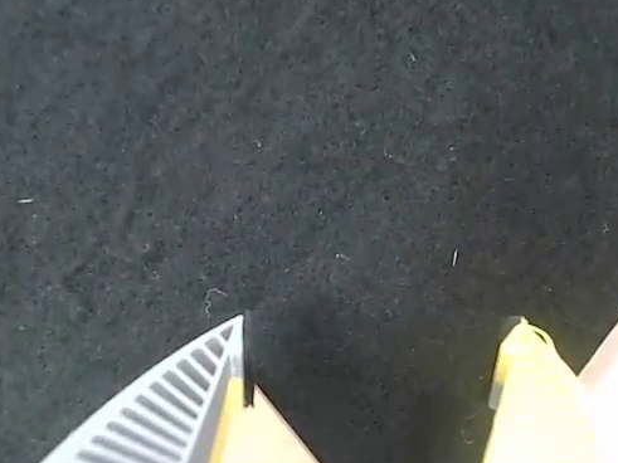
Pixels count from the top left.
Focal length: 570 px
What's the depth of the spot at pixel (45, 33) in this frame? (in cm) ~14.1 cm.
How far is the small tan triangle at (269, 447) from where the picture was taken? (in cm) ~14.4 cm.
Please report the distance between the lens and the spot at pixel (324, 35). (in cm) ~15.3 cm.
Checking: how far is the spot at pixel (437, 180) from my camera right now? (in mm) ~158 mm.
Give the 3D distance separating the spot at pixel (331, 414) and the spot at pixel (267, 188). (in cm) ~6.3 cm.
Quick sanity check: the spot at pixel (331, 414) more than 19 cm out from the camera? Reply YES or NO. NO.
